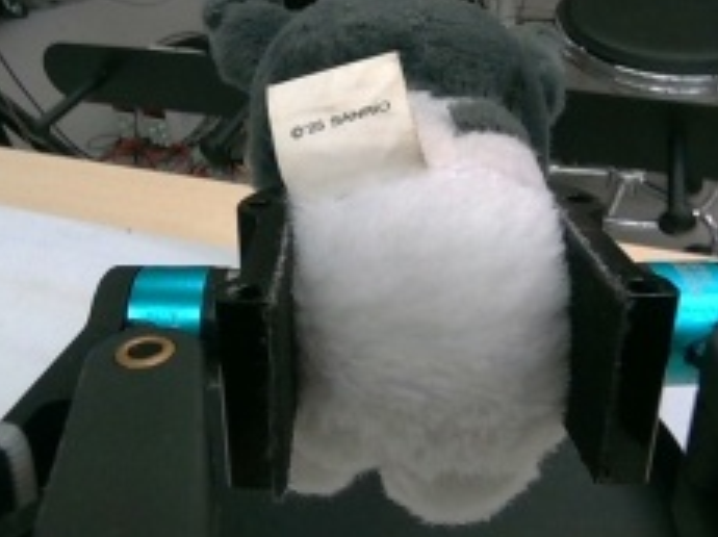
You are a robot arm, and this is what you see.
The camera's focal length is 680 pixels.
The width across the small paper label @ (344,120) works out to 0.8 in.
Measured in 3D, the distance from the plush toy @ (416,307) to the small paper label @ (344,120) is 1.1 in.
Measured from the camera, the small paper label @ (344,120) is 3.7 in away.
